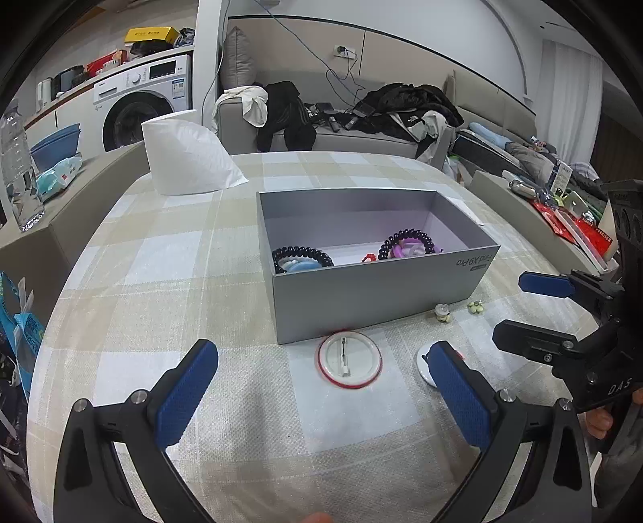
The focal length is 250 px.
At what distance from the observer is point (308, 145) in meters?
1.072

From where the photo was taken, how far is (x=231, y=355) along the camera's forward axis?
149mm

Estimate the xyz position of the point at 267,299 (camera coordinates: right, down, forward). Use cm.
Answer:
(-4.1, 2.0, 18.7)

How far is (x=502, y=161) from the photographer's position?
1333mm

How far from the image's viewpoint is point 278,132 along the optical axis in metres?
1.026

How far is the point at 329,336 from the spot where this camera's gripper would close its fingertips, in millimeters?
39

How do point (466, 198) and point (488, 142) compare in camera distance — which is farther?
point (488, 142)

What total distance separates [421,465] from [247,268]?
0.200 metres

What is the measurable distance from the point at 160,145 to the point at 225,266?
22.7cm

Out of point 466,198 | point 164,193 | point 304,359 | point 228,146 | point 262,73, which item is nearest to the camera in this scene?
point 304,359

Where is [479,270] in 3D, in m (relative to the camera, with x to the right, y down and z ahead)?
(0.132, -0.003, 0.176)

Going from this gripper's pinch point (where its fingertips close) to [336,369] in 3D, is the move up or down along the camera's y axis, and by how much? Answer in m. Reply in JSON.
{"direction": "down", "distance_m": 0.025}

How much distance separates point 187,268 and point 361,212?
168 mm

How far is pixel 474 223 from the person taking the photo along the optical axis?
0.620 feet

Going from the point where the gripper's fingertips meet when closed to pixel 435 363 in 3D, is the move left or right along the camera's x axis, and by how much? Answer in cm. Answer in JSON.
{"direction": "right", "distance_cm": 5.3}

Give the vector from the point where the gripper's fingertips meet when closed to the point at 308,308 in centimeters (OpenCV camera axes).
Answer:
(-0.7, -1.5, 1.0)

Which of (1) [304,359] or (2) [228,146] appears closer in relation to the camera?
(1) [304,359]

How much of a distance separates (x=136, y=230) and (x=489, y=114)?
111.11 inches

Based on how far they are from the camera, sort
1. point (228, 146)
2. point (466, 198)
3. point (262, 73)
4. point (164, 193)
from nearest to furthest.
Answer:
1. point (164, 193)
2. point (466, 198)
3. point (228, 146)
4. point (262, 73)

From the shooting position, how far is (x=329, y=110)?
1.092 m

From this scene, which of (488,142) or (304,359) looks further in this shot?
(488,142)

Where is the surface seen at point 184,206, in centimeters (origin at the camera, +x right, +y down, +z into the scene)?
(-18.2, -9.1, 28.4)

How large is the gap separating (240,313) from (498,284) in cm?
26.6

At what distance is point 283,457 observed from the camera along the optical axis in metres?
0.105

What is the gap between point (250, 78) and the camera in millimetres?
1051

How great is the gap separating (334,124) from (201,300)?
48.27 inches

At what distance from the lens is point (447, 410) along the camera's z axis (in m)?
0.129
